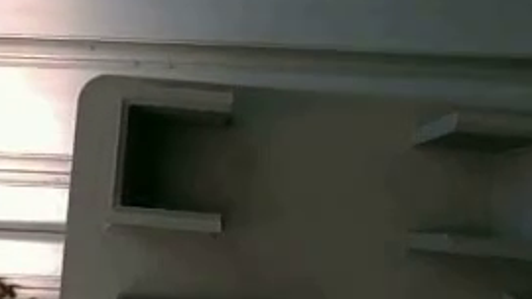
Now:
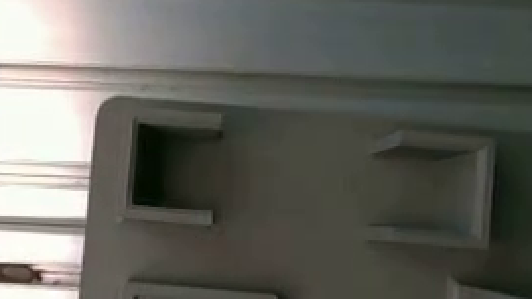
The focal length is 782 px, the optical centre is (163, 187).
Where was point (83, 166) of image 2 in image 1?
[64, 159]
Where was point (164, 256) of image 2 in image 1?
[162, 269]
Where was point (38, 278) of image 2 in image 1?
[10, 294]
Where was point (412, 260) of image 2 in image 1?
[463, 273]
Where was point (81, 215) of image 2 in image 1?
[61, 218]
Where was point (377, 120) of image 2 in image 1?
[419, 104]
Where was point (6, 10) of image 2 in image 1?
out of view
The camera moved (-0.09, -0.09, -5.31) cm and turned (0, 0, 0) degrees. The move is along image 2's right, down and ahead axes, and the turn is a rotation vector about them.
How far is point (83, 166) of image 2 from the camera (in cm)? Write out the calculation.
Match in image 1: (64, 159)
Lens distortion: small
Without the rotation = (64, 159) rotated by (0, 0, 0) degrees = (64, 159)
Shift in x = 64 − 83 = -19 px
Pixels from centre = 64 − 163 = -99 px
Depth = (focal length × move right − pixels from centre × move ahead) / shift = (782 × (-0.09) − (-99) × (-5.31)) / (-19) = (-70.38 − 525.69) / (-19) = -596.07 / (-19) = 31.4 cm
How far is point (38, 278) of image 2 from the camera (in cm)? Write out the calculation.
Match in image 1: (10, 294)
Lens distortion: small
Without the rotation = (10, 294) rotated by (0, 0, 0) degrees = (10, 294)
Shift in x = 10 − 38 = -28 px
Pixels from centre = 10 − 163 = -153 px
Depth = (focal length × move right − pixels from centre × move ahead) / shift = (782 × (-0.09) − (-153) × (-5.31)) / (-28) = (-70.38 − 812.43) / (-28) = -882.81 / (-28) = 31.5 cm
